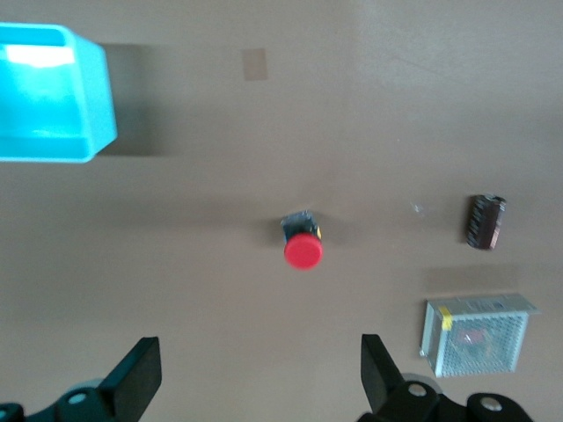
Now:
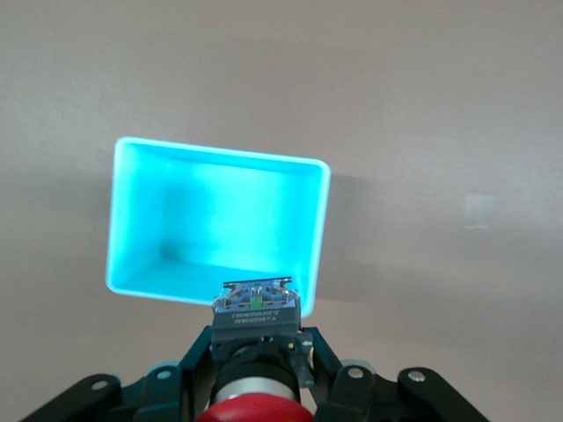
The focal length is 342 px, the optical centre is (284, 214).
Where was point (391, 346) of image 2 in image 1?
[205, 189]
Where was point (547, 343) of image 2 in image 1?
[327, 172]
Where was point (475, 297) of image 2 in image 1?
[264, 141]
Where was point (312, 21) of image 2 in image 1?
out of view
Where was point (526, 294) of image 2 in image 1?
[305, 134]
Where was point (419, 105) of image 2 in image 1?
out of view
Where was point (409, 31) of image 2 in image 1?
out of view
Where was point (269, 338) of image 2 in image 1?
moved
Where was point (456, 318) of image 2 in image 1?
[253, 160]
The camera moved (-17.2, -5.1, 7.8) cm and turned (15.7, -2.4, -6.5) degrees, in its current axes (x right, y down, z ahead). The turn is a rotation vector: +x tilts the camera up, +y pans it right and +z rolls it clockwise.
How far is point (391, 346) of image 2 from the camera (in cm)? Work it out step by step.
Same point in image 1: (205, 189)
Lens distortion: small
Corrected for the turn = (205, 189) rotated by (-15.7, 2.4, 6.5) degrees = (217, 275)
Shift in x = 217 - 391 = -174 px
Pixels from centre = 217 - 284 = -67 px
Depth = (focal length × move right - pixels from centre × move ahead) / shift = (342 × (-17.2) - (-67) × 7.8) / (-174) = (-5882.4 - (-522.6)) / (-174) = -5359.8 / (-174) = 30.8 cm
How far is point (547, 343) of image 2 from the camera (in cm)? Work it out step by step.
Same point in image 1: (327, 172)
Lens distortion: small
Corrected for the turn = (327, 172) rotated by (-15.7, 2.4, 6.5) degrees = (341, 272)
Shift in x = 341 - 547 = -206 px
Pixels from centre = 341 - 284 = 57 px
Depth = (focal length × move right - pixels from centre × move ahead) / shift = (342 × (-17.2) - 57 × 7.8) / (-206) = (-5882.4 - 444.6) / (-206) = -6327 / (-206) = 30.7 cm
